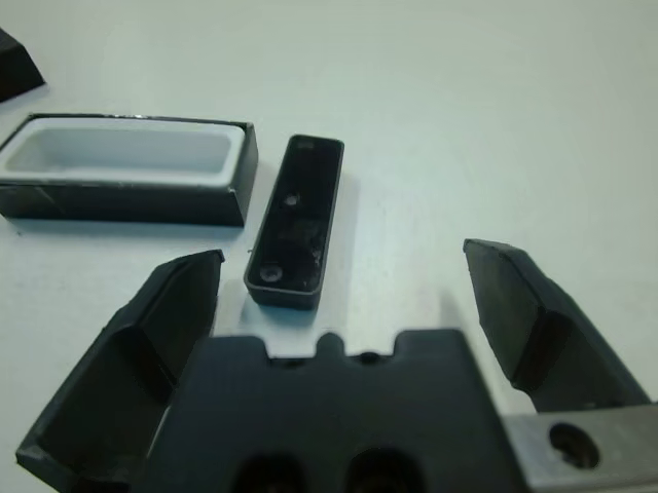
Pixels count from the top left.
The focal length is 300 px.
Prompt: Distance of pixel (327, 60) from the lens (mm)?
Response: The depth is 214 millimeters.

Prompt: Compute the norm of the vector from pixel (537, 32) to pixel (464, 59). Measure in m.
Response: Approximately 0.114 meters.

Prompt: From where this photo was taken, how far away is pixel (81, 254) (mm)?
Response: About 115 millimeters.

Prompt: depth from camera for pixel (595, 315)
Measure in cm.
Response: The camera is 11.3 centimeters from pixel (595, 315).

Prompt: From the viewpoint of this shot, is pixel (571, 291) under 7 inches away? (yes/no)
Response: yes

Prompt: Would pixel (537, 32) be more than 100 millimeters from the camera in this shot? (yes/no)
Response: yes

